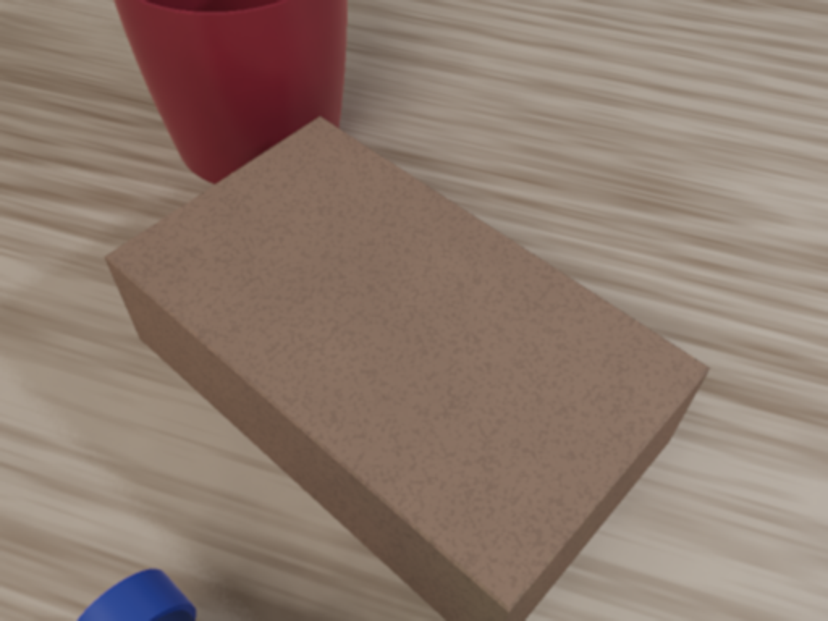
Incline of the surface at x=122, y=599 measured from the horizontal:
12 degrees
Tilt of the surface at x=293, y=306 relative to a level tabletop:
0 degrees
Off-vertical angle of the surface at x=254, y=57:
3 degrees
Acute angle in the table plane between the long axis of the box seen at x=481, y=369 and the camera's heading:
49 degrees
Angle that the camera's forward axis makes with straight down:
37 degrees
